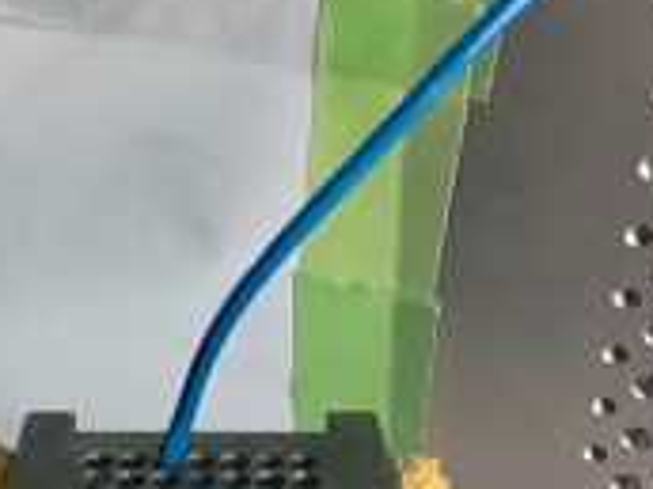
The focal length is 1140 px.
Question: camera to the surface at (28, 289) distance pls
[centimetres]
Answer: Approximately 38.4 centimetres.

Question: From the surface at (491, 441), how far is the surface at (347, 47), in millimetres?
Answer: Best guess: 137 millimetres.

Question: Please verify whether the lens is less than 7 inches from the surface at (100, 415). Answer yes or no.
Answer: no

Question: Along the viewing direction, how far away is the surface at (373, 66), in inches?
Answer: About 11.5 inches from the camera.

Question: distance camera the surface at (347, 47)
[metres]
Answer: About 0.291 metres.

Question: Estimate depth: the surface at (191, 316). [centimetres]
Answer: 36.7 centimetres, roughly.

